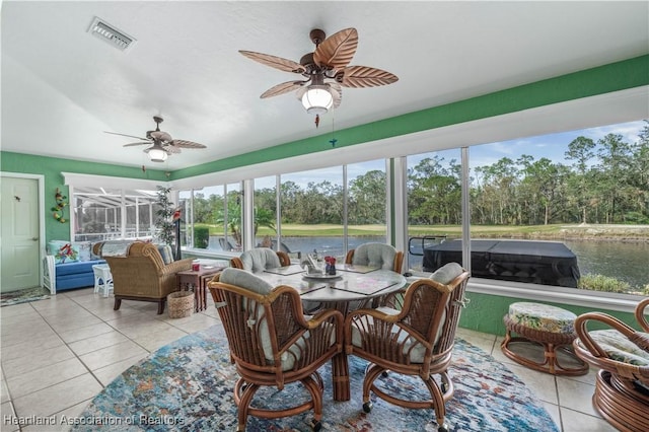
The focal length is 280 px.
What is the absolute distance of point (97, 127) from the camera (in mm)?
4961

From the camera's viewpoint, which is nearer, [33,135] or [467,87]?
[467,87]

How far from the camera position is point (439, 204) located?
3611 mm

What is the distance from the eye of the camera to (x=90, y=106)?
14.3 feet

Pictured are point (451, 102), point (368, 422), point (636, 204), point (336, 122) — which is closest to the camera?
point (368, 422)

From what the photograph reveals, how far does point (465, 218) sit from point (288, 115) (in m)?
2.76

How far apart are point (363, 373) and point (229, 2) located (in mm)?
3306

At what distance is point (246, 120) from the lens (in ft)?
14.0

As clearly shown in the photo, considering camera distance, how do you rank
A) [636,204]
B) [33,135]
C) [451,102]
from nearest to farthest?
[636,204] < [451,102] < [33,135]

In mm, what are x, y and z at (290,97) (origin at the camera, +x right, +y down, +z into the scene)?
(-440, -1528, 3605)

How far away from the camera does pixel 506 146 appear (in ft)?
10.5

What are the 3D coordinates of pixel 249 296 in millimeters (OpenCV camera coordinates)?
(-408, 441, 1525)

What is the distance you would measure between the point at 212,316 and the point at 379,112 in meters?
3.61

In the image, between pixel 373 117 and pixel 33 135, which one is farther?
pixel 33 135

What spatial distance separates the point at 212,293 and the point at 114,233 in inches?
261

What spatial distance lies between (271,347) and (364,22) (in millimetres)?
2548

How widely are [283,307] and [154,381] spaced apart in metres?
1.59

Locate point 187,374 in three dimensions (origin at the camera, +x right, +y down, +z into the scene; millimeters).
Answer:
(-1185, 1369, 2404)

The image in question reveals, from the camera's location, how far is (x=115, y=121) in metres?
4.70

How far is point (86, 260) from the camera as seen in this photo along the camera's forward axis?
5668 mm

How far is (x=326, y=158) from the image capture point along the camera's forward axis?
14.4 feet

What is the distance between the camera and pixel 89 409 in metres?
1.97

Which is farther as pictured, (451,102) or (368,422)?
(451,102)
